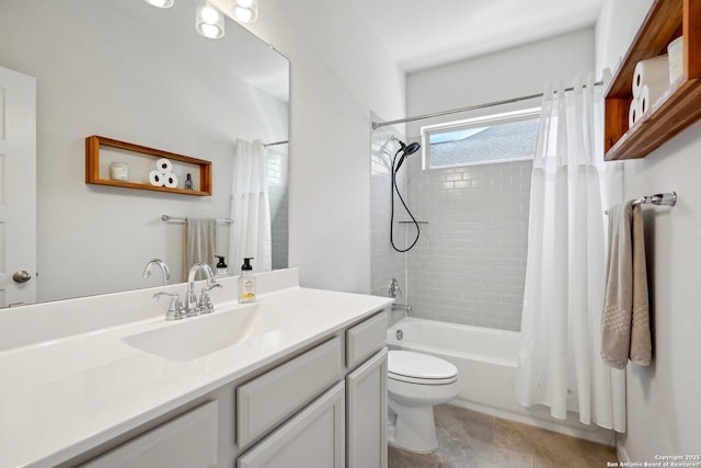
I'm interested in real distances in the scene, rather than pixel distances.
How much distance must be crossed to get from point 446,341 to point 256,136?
2.27 meters

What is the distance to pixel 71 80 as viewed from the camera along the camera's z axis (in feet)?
2.88

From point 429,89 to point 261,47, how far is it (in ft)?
6.54

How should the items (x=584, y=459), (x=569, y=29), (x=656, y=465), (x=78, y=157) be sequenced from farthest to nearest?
(x=569, y=29)
(x=584, y=459)
(x=656, y=465)
(x=78, y=157)

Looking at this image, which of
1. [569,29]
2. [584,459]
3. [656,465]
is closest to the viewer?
[656,465]

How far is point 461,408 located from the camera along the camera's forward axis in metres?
2.20

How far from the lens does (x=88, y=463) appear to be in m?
0.46

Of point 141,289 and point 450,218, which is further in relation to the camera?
point 450,218

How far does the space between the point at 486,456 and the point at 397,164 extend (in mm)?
2218

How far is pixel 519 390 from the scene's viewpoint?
192 cm

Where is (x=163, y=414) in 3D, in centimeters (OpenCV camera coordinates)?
(-33, 31, 56)

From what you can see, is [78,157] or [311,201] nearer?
[78,157]

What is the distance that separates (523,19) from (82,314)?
302 cm

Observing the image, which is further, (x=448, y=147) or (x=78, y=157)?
(x=448, y=147)

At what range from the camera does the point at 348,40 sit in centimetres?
212

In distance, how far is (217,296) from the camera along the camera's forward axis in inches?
48.3

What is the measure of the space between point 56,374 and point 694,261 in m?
1.64

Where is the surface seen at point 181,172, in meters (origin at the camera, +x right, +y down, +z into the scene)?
(-0.62, -0.22, 1.16)

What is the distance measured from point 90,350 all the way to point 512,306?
2752 millimetres

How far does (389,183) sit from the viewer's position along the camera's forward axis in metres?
2.79

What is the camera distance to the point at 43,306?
0.82 metres

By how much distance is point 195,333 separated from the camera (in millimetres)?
1016

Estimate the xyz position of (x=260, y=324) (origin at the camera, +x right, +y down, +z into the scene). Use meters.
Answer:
(-0.34, 0.34, 1.18)
